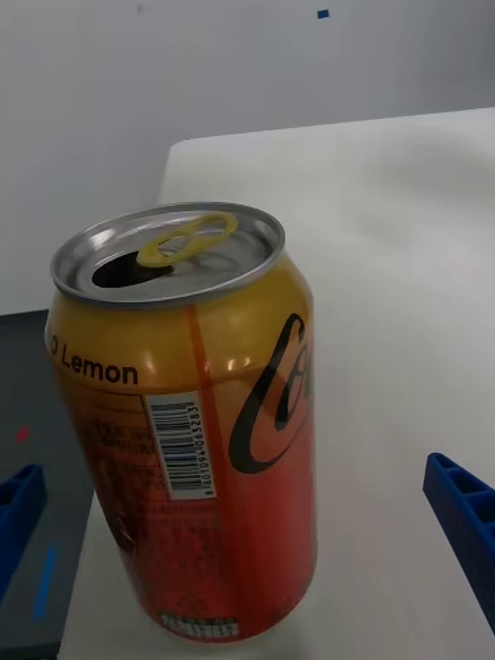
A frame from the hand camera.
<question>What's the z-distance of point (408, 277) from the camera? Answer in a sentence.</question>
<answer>I'd say 13.9 inches.</answer>
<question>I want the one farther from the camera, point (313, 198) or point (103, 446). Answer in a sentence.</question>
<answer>Point (313, 198) sits farther back.</answer>
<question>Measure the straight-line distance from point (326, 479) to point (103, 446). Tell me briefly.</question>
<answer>Close to 4.6 inches.</answer>
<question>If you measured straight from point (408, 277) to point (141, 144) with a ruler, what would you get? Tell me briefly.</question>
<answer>~56.1 inches</answer>
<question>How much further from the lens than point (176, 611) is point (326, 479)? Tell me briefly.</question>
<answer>By about 2.4 inches.</answer>
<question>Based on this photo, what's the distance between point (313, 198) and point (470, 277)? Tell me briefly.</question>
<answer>Best guess: 7.7 inches.</answer>
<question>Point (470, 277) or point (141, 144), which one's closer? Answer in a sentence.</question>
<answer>It's point (470, 277).</answer>
